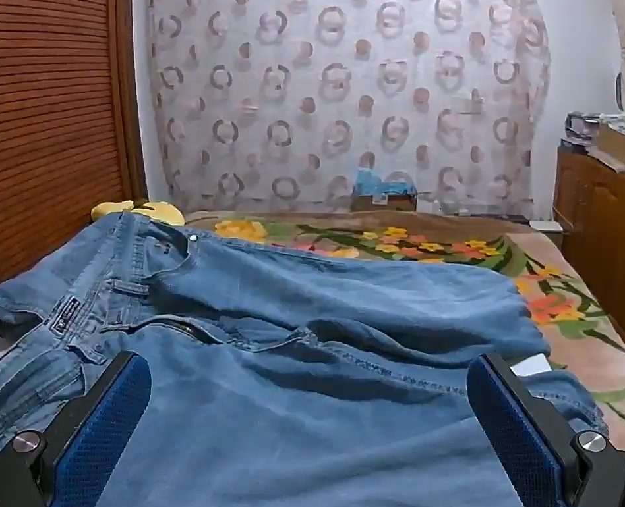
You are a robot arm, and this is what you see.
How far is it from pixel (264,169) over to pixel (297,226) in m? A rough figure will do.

0.8

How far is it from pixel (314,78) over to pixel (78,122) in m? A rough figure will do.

1.3

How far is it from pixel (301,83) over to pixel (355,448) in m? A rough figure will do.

2.0

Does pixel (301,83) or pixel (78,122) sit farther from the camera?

pixel (301,83)

